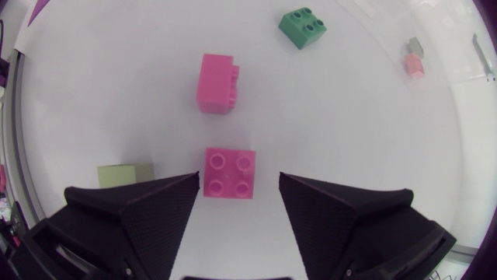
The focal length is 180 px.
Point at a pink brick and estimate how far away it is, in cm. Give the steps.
Location: (229, 173)
Opposite edges: (204, 172), (254, 175)
Apparent size = sqrt((254 - 204)^2 + (175 - 172)^2) = 50 px
True size: about 3.1 cm
Distance = focal length * true size / apparent size = 180 * 3.1 / 50 = 11.2 cm
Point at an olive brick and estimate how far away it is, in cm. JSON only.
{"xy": [126, 174], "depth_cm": 8.7}
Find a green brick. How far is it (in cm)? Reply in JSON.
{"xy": [304, 26], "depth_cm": 12.6}
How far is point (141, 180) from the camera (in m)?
0.095
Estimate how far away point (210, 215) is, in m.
0.120
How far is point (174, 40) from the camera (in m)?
0.132
